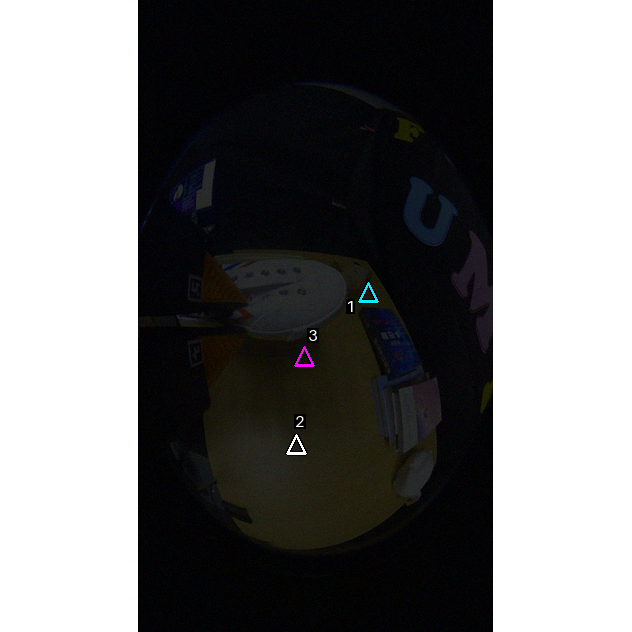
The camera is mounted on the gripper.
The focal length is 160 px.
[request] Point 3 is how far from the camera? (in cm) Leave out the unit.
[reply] 41.3
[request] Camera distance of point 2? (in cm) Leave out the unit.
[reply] 26.9
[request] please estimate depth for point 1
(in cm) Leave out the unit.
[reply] 66.7
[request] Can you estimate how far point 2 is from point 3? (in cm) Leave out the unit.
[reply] 22.2
